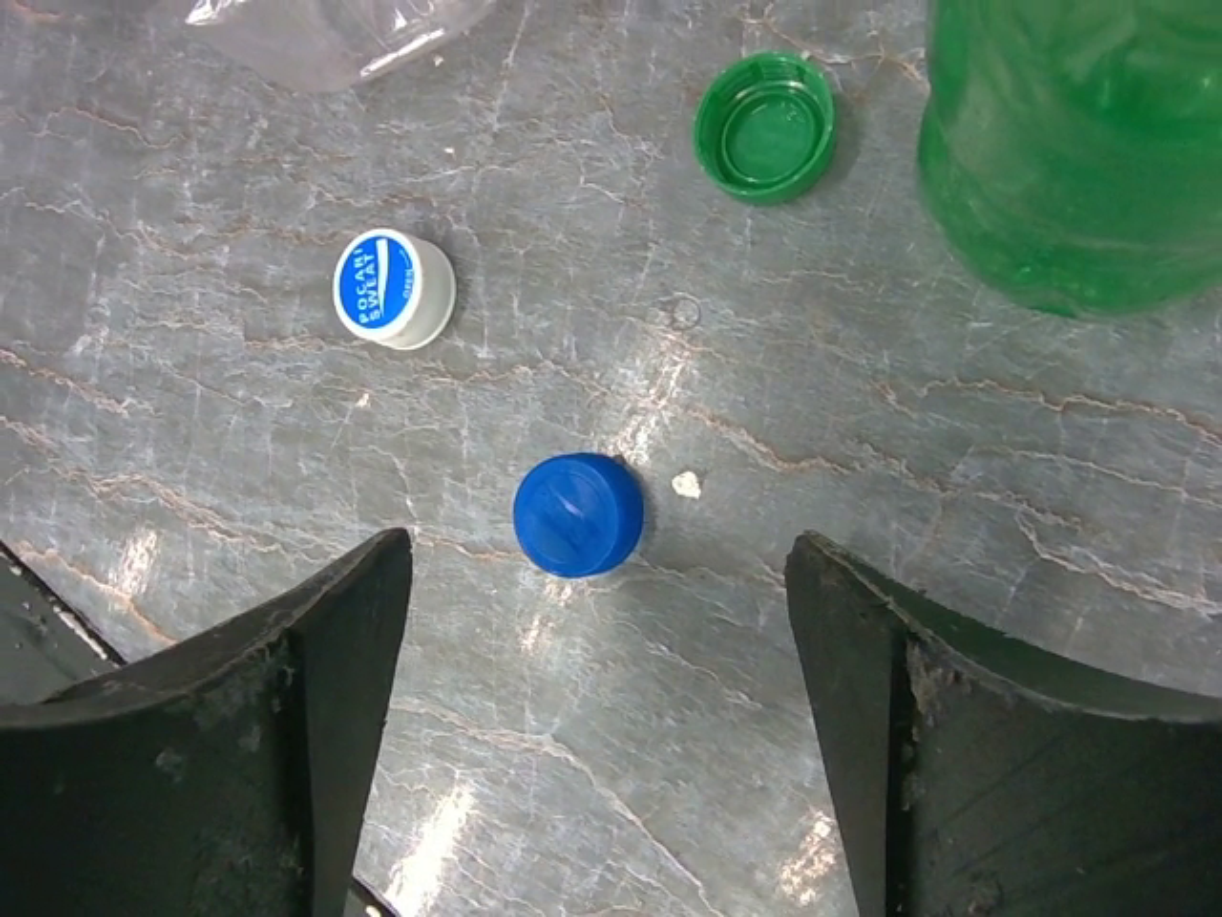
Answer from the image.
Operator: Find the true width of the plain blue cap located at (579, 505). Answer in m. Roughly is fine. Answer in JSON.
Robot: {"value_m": 0.03}
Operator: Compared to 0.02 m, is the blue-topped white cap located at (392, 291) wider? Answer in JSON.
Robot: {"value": true}
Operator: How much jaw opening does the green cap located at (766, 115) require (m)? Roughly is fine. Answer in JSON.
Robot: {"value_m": 0.03}
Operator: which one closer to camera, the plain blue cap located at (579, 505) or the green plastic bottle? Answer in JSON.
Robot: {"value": "green plastic bottle"}
